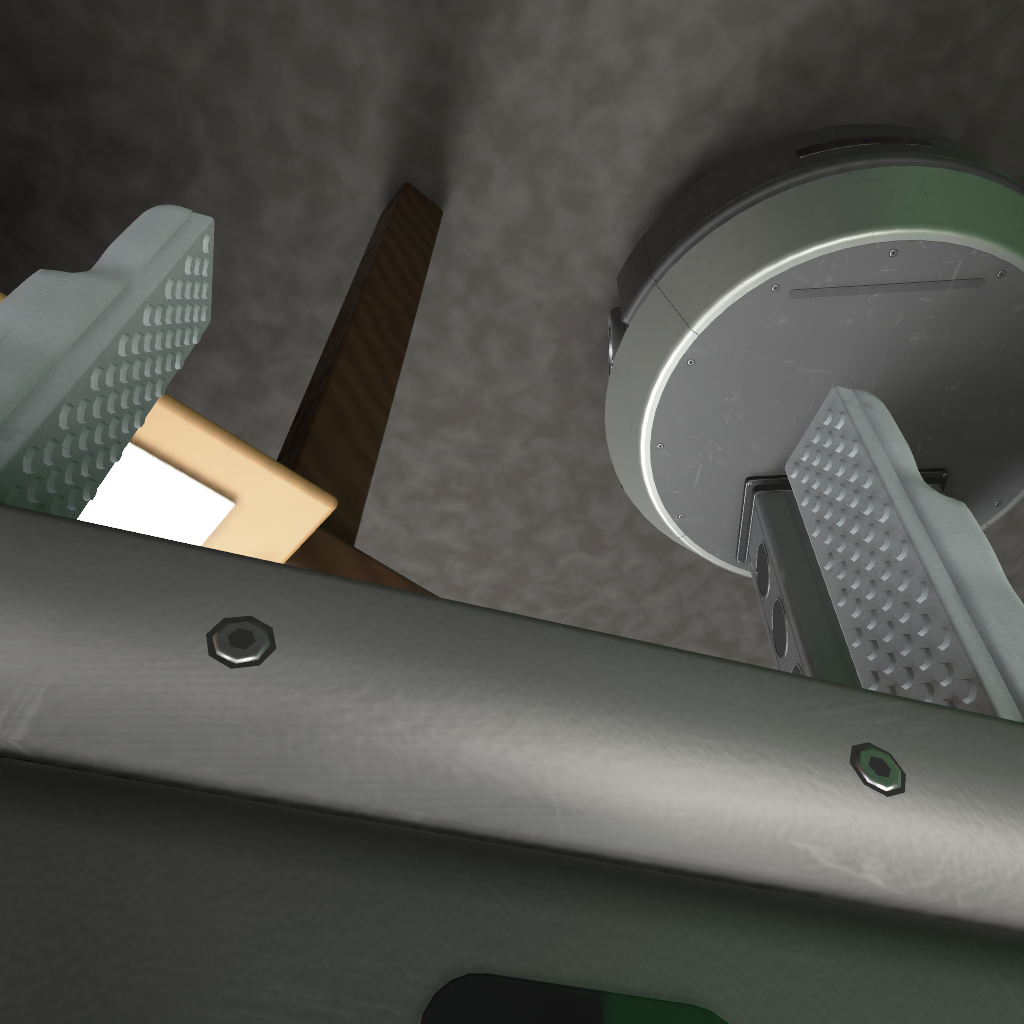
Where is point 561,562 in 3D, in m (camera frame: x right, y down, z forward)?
(0.085, 0.087, 1.435)

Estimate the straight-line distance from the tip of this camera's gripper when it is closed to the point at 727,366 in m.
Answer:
0.788

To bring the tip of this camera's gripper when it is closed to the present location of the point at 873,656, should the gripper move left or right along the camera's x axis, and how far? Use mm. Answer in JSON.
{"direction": "right", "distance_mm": 50}

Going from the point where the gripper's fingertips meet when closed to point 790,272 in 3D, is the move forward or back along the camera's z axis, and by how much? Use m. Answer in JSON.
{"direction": "forward", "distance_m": 0.673}

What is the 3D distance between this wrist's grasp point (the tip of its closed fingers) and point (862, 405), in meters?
0.060

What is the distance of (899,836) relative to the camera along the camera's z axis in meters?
0.062

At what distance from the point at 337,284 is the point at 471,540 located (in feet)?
1.598

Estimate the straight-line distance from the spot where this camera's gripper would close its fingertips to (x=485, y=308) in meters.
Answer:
1.017

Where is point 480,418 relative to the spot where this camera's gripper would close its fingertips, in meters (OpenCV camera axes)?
(-0.050, -0.112, 1.101)

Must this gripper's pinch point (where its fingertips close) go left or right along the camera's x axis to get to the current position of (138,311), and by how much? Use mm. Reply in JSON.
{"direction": "left", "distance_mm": 52}

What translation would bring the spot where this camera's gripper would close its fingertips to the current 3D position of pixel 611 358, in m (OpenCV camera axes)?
(0.134, -0.183, 0.995)

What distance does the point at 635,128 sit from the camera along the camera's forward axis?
3.219ft

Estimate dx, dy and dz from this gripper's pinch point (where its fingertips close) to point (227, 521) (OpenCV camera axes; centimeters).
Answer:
(-14.5, 3.3, 26.6)

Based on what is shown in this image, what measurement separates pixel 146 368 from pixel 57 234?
1163 millimetres

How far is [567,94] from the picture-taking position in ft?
3.150

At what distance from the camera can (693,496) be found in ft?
3.308

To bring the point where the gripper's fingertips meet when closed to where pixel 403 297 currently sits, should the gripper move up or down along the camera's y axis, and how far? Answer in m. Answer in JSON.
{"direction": "up", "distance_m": 0.186}

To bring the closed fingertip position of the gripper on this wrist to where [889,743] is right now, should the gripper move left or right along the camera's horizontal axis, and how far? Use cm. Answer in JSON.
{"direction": "right", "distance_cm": 2.9}

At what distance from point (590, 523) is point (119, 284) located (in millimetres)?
1278

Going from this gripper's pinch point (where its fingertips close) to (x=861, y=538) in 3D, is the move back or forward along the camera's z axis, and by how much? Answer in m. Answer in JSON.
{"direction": "back", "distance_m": 0.019}
